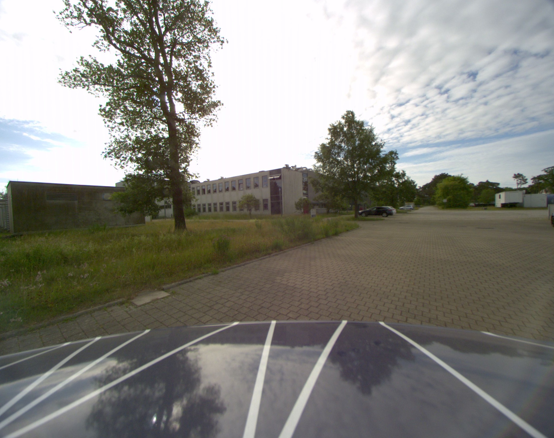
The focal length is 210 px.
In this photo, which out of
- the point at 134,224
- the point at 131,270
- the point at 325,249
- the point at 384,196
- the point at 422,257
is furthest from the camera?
the point at 384,196

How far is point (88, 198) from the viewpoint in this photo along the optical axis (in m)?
18.0

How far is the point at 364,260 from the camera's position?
6646 millimetres

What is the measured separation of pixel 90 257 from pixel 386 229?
15821 mm

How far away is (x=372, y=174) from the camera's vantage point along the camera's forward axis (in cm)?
1987

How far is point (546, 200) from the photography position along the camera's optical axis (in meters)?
46.1

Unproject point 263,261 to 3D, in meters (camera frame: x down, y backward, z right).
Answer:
(1.26, -6.26, -0.41)

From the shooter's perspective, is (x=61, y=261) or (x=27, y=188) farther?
(x=27, y=188)

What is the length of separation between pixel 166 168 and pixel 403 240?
40.8 feet

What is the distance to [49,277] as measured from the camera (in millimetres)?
4807

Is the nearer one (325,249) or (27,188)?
(325,249)

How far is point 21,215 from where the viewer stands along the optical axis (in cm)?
1500

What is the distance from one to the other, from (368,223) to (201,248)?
17.2m

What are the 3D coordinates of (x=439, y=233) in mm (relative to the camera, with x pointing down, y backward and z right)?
(856, -12675, 9698)

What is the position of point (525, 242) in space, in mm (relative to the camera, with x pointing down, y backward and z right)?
(966, -8927, 10378)

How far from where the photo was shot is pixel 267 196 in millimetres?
35680

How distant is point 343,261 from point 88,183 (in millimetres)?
22388

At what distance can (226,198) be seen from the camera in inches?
1647

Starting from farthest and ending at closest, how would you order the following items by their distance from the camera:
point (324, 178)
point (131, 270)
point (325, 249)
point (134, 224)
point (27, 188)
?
point (324, 178), point (134, 224), point (27, 188), point (325, 249), point (131, 270)

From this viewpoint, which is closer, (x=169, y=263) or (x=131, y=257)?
(x=169, y=263)

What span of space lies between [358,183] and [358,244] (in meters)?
17.0

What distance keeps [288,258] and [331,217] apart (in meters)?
24.4

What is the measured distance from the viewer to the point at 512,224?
16281 mm
